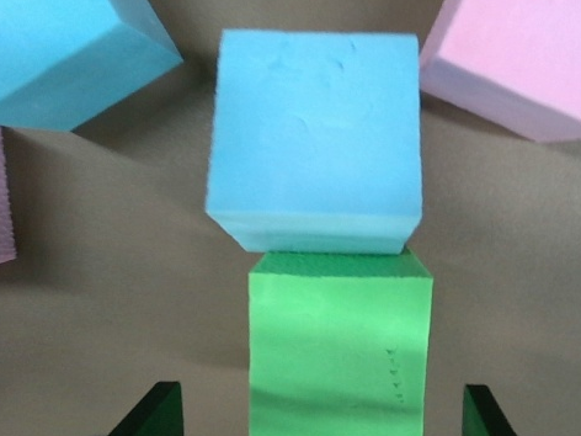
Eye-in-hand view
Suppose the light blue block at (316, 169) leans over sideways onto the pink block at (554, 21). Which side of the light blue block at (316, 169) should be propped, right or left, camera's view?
right
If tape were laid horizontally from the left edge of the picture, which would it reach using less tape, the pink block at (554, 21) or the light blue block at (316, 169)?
the light blue block
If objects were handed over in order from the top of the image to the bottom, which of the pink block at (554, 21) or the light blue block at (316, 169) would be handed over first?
the pink block
